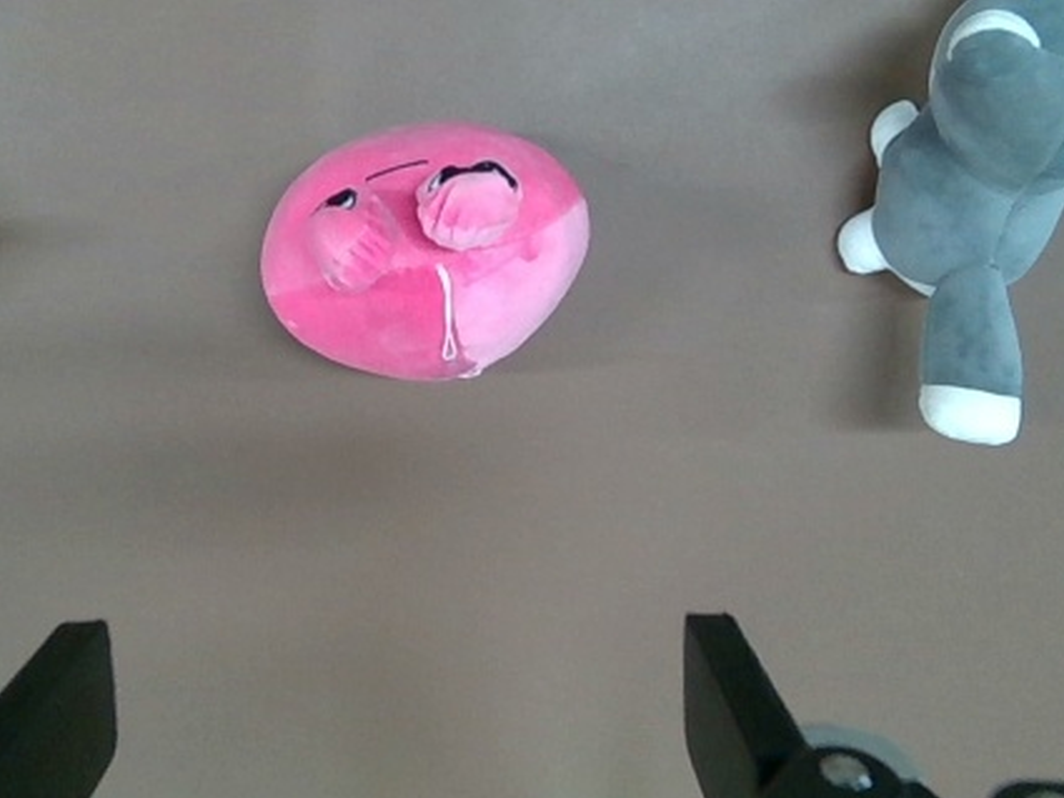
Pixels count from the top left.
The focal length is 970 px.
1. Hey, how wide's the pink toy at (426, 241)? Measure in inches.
7.1
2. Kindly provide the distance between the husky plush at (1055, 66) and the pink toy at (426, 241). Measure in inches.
12.6
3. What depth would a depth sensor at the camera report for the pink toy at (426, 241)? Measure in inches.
19.2
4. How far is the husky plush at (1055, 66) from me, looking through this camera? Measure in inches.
18.6
